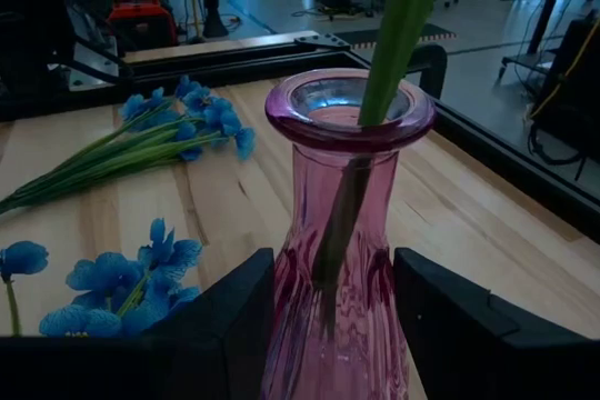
the pink vase at [347, 222] vertical misalignment, end effector frame:
21 mm up.
the green stem at [383, 67] side-to-side offset:
5 mm right.
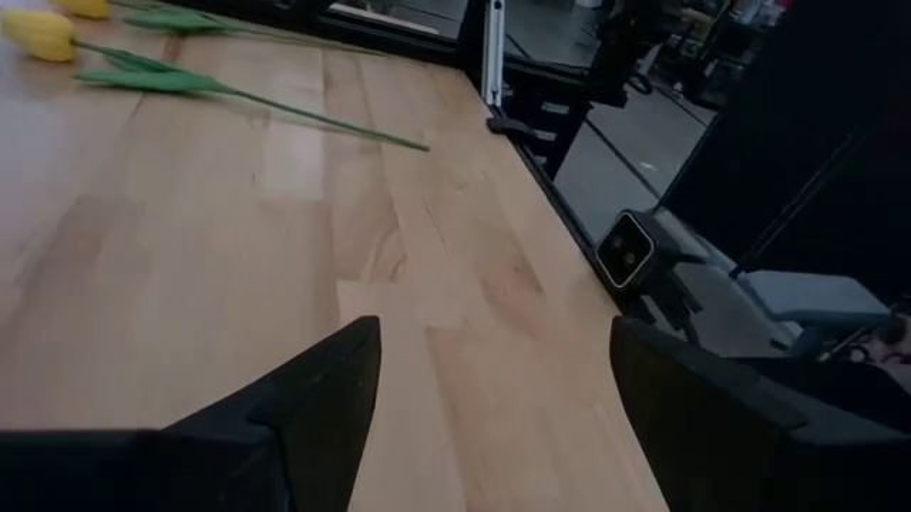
the loose tulip at [34, 33] vertical misalignment, end effector frame:
97 mm up.
the loose tulip at [34, 33] side-to-side offset:
322 mm left.
